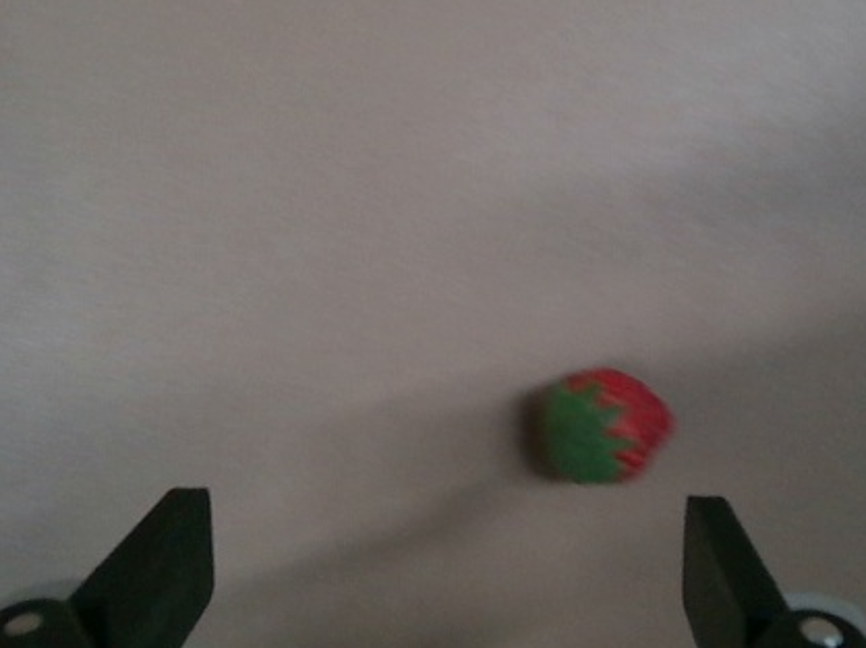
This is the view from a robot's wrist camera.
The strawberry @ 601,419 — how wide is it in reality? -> Close to 4 cm.
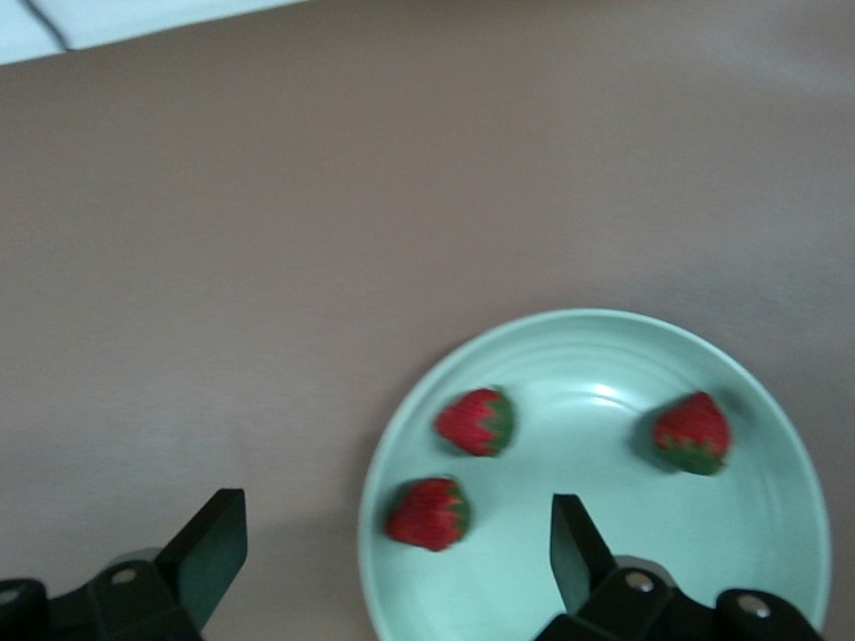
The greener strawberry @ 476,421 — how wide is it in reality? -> Close to 3 cm.
